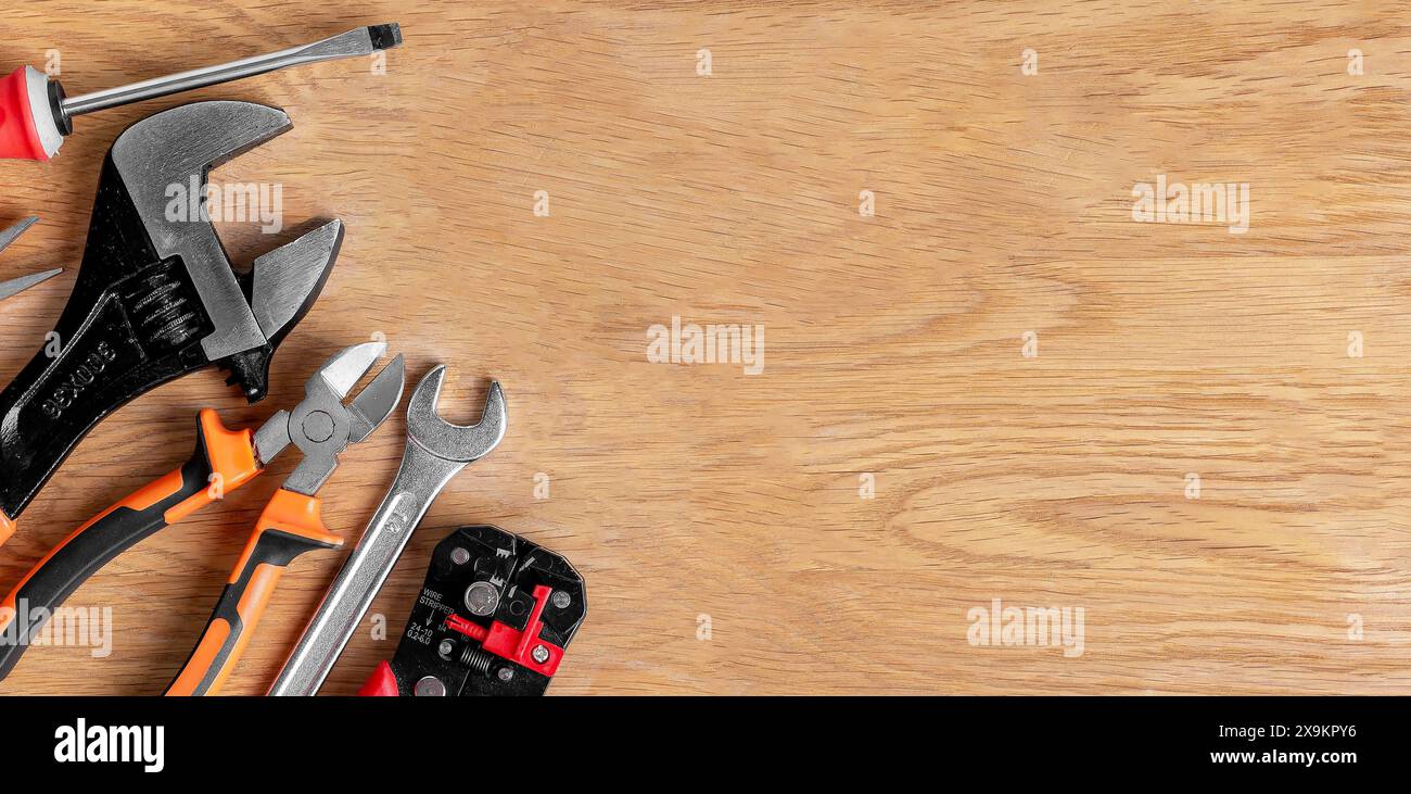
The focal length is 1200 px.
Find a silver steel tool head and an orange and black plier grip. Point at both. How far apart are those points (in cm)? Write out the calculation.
Silver steel tool head: pixel (191, 235), depth ~ 39.7 cm
Orange and black plier grip: pixel (253, 588), depth ~ 39.9 cm
Offset across the image ~ 11.8 cm
Depth offset = 39.9 - 39.7 = 0.2 cm
Distance = sqrt(offset across the image**2 + depth offset**2) = sqrt(11.8**2 + 0.2**2) = 11.8 cm
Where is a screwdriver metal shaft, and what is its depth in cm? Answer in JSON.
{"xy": [239, 70], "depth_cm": 39.9}
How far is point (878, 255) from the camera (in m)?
0.428
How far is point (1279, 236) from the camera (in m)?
0.433
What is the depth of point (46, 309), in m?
0.411
